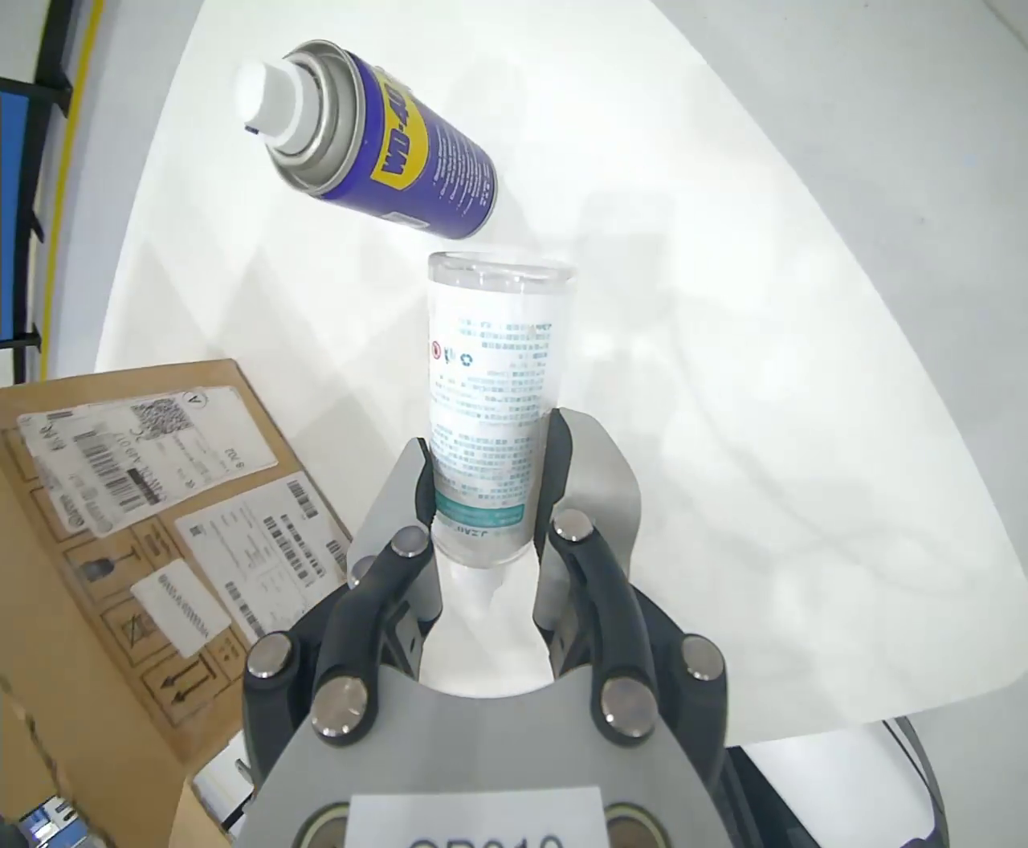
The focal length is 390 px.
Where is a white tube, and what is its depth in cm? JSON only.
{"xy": [498, 319], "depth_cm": 8.7}
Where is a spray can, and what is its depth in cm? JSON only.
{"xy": [348, 133], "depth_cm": 11.1}
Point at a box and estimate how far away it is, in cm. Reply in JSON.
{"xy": [126, 714], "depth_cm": 17.0}
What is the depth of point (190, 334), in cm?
33.6
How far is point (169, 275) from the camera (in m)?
0.33
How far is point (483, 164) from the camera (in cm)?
17.3
